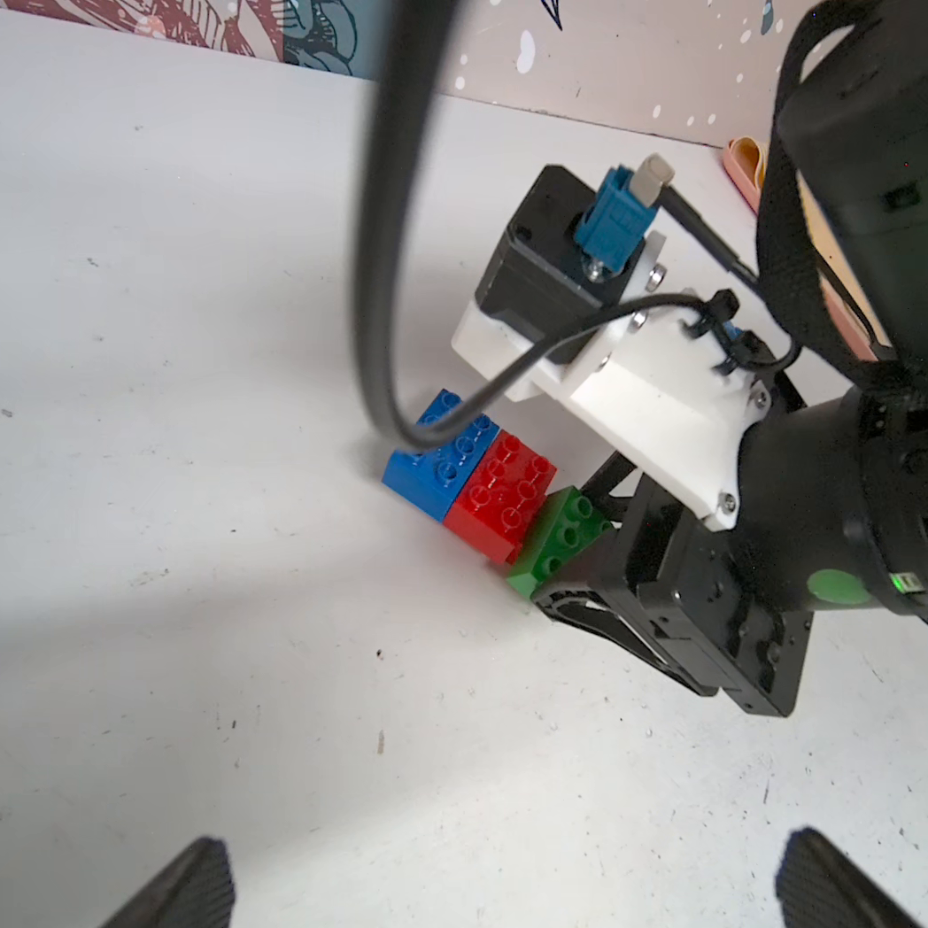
To bring the tool in line with the joined blue brick at <429, 477>, nudge it left.
